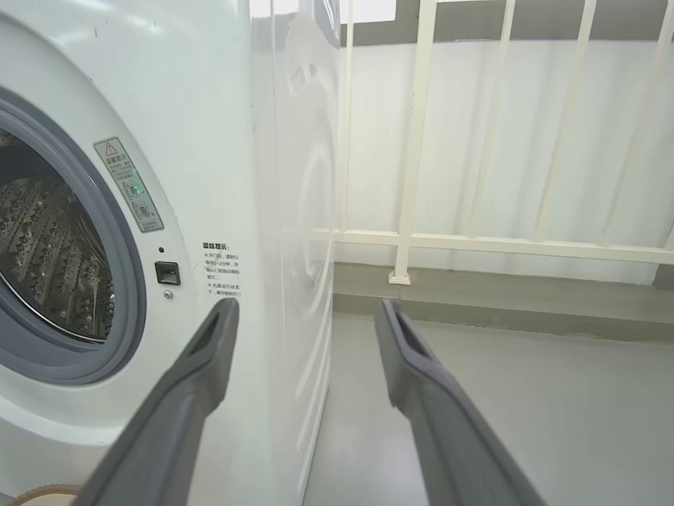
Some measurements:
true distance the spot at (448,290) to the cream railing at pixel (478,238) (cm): 20.3
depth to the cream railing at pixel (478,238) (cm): 124.6
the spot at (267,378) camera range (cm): 31.3
